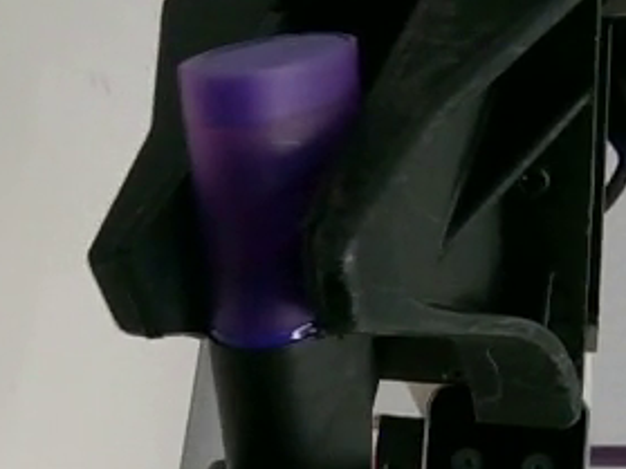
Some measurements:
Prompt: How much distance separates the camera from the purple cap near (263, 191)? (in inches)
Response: 4.0 inches

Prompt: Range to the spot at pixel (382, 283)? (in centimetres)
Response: 9.9 centimetres

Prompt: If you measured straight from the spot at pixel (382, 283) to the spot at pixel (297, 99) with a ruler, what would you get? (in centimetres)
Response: 2.2 centimetres

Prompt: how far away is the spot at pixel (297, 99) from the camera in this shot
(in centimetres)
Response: 10.0 centimetres

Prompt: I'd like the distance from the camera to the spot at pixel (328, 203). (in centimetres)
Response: 9.5 centimetres

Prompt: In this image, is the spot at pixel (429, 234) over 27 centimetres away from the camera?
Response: No

